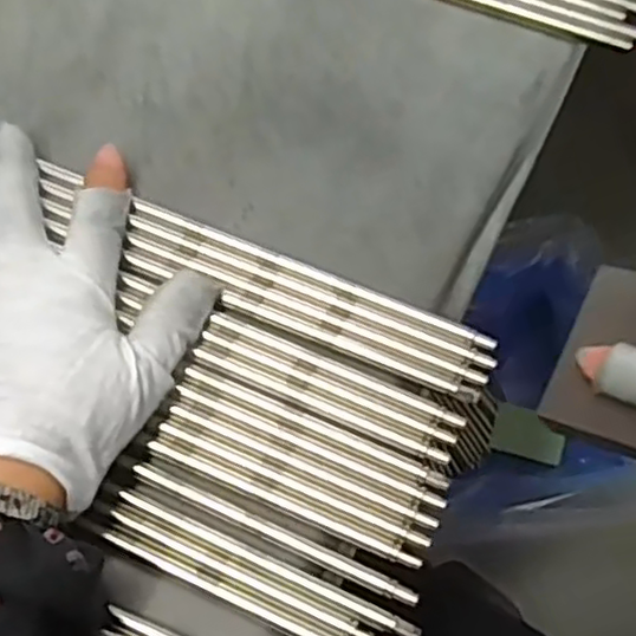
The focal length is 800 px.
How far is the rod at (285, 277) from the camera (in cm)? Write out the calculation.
Edges: (41, 194), (483, 368)
Physical size ≈ 20.0 cm
Size in pixels = √((483 - 41)² + (368 - 194)²) = 475 px
Depth = focal length × physical size / size in pixels = 800 × 20.0 / 475 = 33.7 cm
